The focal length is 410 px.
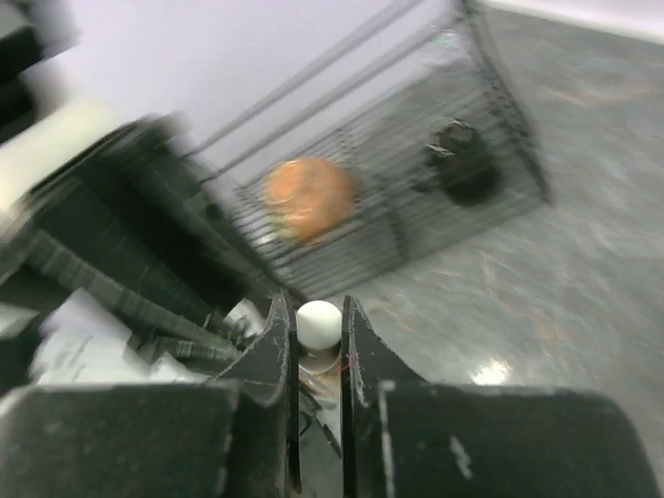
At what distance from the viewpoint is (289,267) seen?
2.460 ft

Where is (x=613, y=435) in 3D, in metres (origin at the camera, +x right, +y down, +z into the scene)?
(0.024, 0.015, 0.033)

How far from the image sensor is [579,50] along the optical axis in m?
0.613

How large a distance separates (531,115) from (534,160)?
8.7 cm

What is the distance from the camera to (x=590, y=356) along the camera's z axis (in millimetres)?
450

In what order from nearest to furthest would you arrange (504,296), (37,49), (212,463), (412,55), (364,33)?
(212,463) → (37,49) → (504,296) → (364,33) → (412,55)

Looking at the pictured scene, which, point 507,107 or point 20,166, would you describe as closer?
point 20,166

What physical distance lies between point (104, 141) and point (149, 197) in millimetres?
27

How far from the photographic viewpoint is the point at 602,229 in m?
0.495

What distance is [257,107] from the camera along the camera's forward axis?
28.34 inches

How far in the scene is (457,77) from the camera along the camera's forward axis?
522 millimetres

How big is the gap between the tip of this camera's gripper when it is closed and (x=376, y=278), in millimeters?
499

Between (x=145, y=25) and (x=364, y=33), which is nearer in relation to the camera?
(x=145, y=25)

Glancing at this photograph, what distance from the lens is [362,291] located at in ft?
2.123

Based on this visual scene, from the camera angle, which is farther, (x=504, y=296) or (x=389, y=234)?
(x=389, y=234)

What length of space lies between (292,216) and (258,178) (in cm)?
31.9

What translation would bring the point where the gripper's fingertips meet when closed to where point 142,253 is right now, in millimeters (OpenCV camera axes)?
(-69, -19, 4)

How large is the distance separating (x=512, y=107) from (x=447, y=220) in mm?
207

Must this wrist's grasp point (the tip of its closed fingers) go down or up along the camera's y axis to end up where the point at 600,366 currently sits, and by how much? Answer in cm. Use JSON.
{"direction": "down", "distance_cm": 10.8}

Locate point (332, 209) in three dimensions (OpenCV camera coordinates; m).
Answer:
(0.003, -0.052, 0.516)

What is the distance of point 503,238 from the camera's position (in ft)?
1.830

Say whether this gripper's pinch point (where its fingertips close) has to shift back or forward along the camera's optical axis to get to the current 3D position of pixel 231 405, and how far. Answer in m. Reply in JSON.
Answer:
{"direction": "back", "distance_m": 0.114}

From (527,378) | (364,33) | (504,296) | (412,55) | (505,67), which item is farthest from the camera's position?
(412,55)

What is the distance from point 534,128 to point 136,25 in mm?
592

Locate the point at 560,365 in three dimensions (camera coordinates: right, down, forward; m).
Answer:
(0.265, 0.133, 0.461)

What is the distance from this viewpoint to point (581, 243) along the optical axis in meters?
0.502

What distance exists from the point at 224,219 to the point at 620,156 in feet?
1.828
